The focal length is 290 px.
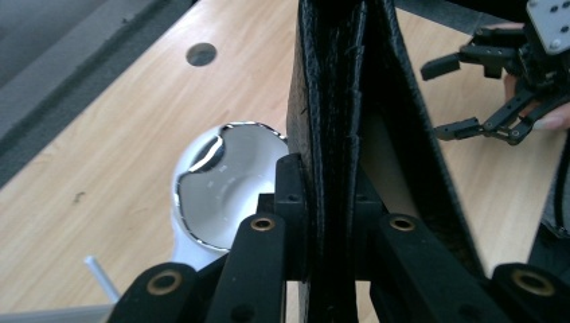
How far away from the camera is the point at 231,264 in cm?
6.1

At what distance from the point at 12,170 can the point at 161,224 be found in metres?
1.090

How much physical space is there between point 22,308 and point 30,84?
125.1 centimetres

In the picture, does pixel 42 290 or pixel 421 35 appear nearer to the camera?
pixel 42 290

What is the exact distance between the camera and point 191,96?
43.2cm

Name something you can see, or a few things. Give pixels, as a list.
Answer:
- wallet (336, 121)

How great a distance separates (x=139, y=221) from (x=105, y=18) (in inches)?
54.48

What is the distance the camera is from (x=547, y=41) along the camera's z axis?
24.2 cm

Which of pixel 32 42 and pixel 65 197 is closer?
pixel 65 197

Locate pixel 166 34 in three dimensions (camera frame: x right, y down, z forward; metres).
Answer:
(-0.199, -0.212, 0.483)

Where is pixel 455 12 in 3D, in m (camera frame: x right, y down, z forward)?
(0.585, -0.513, 0.997)

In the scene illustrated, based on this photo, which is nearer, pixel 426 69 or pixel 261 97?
pixel 426 69

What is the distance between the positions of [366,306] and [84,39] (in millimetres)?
1549

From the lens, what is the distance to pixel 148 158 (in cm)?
39.4

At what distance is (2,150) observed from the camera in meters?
1.083

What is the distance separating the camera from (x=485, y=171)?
36.5 cm

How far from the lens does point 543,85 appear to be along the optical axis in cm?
26.1

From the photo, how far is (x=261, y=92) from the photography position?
42.9cm
